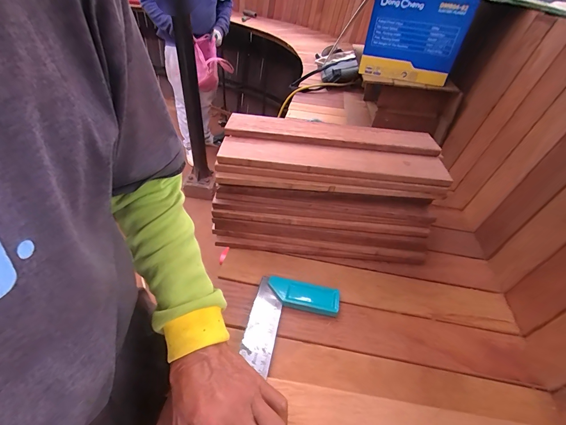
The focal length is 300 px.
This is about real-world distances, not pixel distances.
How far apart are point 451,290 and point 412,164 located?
0.20 m

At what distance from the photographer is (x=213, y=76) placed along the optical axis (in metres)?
1.77

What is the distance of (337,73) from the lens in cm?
103.6

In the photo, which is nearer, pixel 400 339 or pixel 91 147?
pixel 91 147

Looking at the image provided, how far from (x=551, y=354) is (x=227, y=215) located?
0.45 m

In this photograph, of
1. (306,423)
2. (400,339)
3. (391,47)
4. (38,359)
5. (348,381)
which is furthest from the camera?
(391,47)

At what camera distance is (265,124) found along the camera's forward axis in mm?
472

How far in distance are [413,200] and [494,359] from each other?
22.6 centimetres

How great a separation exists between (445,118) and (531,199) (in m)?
0.33

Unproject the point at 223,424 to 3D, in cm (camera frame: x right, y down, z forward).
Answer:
(-4.7, 16.6, 23.4)

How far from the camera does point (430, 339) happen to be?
0.39 m

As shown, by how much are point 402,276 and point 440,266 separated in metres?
0.08

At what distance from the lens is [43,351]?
196mm

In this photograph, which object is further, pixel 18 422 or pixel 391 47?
pixel 391 47

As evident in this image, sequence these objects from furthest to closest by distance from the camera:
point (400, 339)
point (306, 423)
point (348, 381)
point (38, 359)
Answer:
1. point (400, 339)
2. point (348, 381)
3. point (306, 423)
4. point (38, 359)

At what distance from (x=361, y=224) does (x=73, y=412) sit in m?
0.39

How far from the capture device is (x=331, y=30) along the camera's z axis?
173.7cm

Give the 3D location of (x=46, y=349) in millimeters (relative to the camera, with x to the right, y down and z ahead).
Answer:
(-156, 90, 197)

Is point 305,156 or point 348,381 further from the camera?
point 305,156

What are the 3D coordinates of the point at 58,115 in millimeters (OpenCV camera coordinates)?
(-122, -53, 162)

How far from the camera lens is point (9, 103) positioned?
13.5 centimetres

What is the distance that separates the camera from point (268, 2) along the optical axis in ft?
6.84

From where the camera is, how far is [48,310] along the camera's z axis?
183 millimetres
